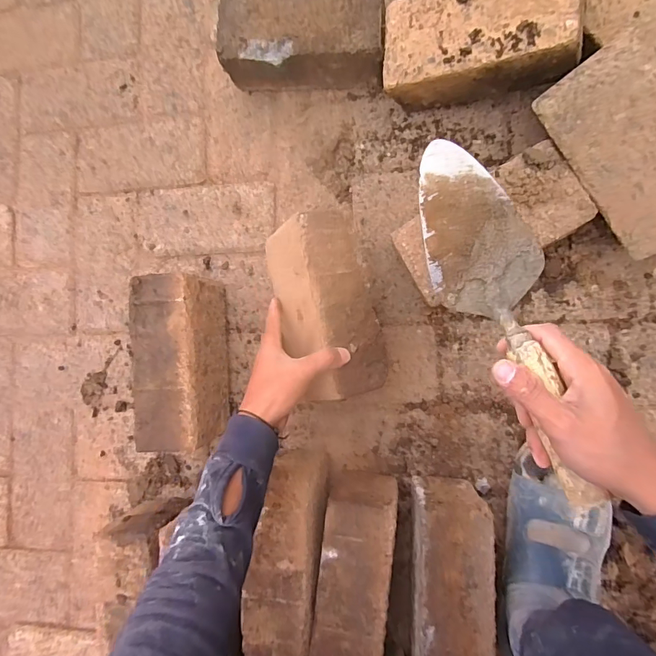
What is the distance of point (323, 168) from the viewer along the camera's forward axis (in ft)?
1.864

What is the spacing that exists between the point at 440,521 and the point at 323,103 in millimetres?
553

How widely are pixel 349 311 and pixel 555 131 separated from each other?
29.4 cm

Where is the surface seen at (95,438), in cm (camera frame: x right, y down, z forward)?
(-34.9, 16.5, 64.3)

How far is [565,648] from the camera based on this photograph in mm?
297

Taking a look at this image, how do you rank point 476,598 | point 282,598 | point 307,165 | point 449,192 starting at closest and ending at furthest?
point 449,192
point 476,598
point 282,598
point 307,165

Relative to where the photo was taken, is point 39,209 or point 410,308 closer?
point 410,308

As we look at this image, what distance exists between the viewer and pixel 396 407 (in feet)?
1.813

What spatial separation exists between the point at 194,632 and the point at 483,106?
25.05 inches

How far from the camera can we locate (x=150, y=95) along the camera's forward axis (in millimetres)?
628

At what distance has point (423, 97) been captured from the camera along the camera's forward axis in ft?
1.629

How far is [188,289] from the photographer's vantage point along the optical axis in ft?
1.634

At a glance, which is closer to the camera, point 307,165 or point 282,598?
point 282,598

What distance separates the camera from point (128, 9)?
0.638 metres

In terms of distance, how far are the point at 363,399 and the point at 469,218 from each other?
0.971ft

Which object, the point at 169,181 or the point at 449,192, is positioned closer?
the point at 449,192

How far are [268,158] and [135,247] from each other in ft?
0.790

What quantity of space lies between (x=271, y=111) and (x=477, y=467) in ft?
1.873

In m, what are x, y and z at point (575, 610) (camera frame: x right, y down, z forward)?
(0.201, 0.228, 0.336)

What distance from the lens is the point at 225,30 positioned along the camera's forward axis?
51.6cm

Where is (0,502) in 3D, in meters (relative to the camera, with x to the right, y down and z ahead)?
(-0.506, 0.267, 0.673)

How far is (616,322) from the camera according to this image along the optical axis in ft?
1.657

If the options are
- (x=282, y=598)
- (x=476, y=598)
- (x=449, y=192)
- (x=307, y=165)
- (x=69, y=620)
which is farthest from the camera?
(x=69, y=620)
